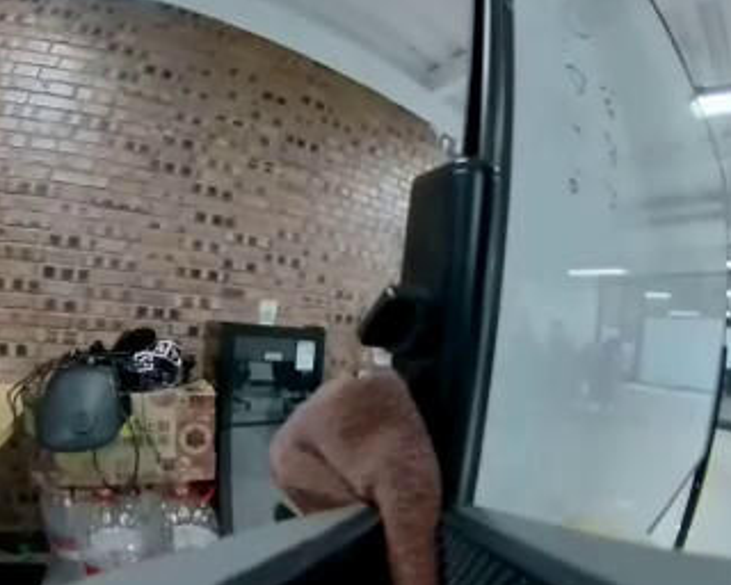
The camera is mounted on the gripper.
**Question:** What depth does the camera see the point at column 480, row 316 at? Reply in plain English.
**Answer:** 0.12 metres, roughly.

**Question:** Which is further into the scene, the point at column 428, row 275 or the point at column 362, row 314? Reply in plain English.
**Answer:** I think the point at column 362, row 314.

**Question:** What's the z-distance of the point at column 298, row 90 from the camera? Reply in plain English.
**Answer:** Looks like 1.57 metres.

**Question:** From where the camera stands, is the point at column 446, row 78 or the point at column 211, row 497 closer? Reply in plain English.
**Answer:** The point at column 211, row 497 is closer to the camera.

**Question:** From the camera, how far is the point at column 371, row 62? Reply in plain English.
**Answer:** I'd say 1.85 metres.

